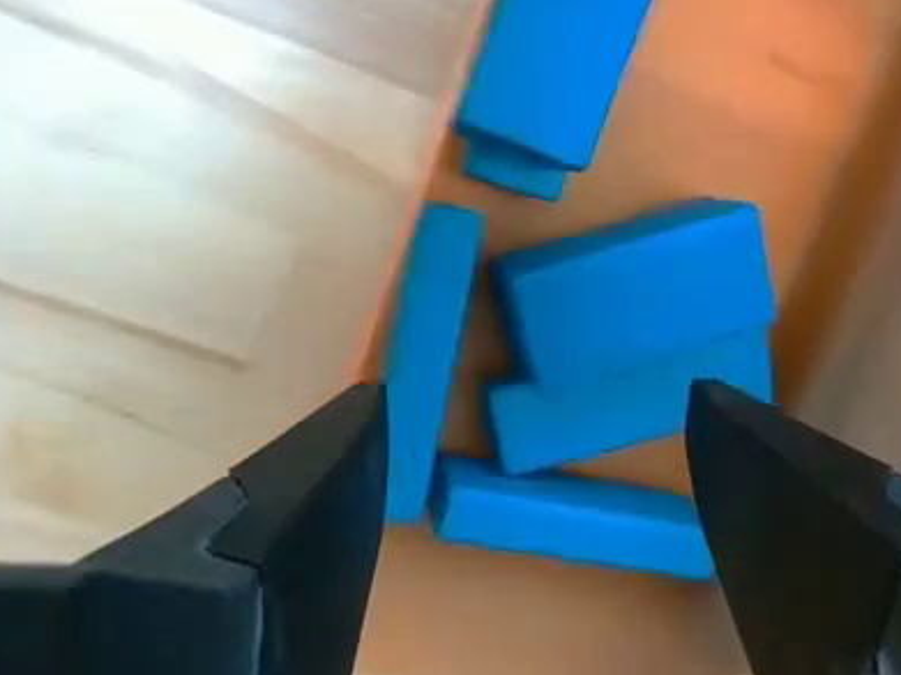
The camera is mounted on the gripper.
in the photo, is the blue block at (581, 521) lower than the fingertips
Yes

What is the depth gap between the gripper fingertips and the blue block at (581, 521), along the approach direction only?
0.057 m

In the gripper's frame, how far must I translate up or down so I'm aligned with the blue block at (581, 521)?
Down 0.064 m

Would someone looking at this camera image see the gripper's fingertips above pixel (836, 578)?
Yes

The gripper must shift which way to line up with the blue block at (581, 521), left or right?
Right

